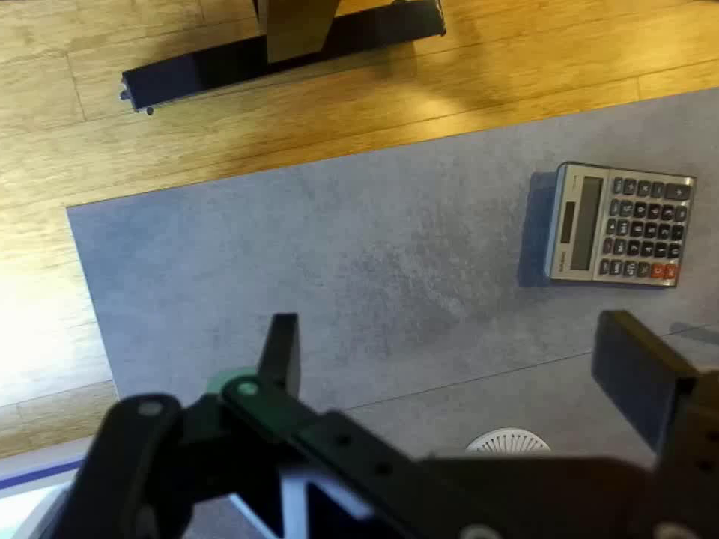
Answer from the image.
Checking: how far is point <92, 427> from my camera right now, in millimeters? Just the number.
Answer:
1214
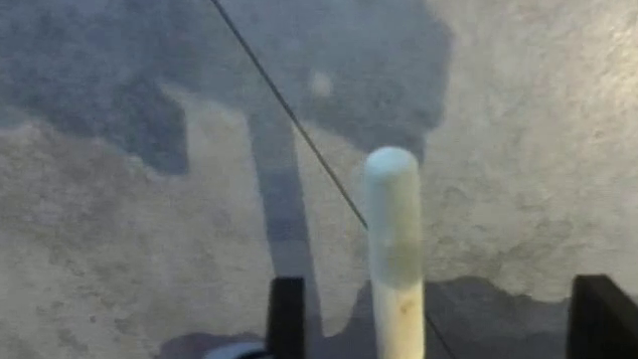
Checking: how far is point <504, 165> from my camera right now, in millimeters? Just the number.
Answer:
223
